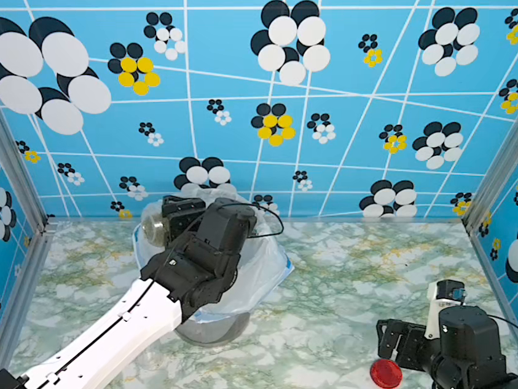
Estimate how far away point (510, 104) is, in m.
0.995
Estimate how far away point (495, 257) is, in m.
1.170
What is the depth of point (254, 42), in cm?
90.8
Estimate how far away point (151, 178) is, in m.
1.167
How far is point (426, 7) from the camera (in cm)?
85.5
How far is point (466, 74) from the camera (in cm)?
95.3
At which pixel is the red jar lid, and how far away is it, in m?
(388, 375), 0.929 m
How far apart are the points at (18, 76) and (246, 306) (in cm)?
68.3
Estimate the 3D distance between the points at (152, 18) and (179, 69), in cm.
11.0
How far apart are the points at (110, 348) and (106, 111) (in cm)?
70.5
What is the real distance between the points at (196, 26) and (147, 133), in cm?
27.6
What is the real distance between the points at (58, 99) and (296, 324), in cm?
72.7
